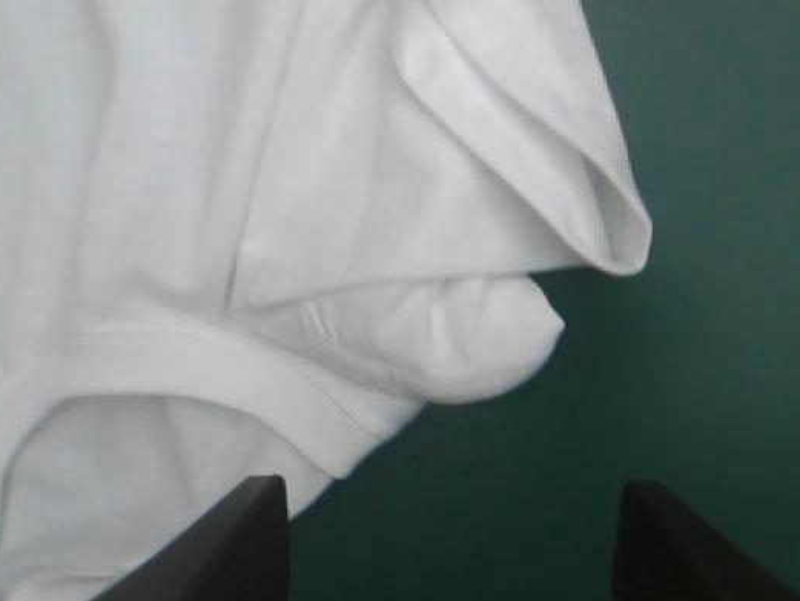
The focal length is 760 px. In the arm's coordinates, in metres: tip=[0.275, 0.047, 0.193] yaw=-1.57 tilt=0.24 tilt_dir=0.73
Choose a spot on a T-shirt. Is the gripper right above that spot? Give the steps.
T-shirt: pixel (461, 337)
Going straight down, the gripper lands at: (507, 369)
Offset right in the picture: about -0.015 m
Offset up in the picture: about 0.009 m
Picture right, in the arm's axes = (cos(yaw), sin(yaw)) = (cos(-1.57), sin(-1.57)) = (0.001, -1.000)
Picture up, in the arm's axes = (-sin(yaw), cos(yaw)) = (1.000, 0.001)
Move = offset right * picture right + offset up * picture up = -0.015 * (0.001, -1.000) + 0.009 * (1.000, 0.001) = (0.009, 0.015) m
Target = tip + move = (0.275, 0.047) + (0.009, 0.015) = (0.284, 0.062) m
Length of the move = sqrt(0.009^2 + 0.015^2) = 0.017 m
Lined up (within 0.02 m)? 0.017 < 0.02, so yes
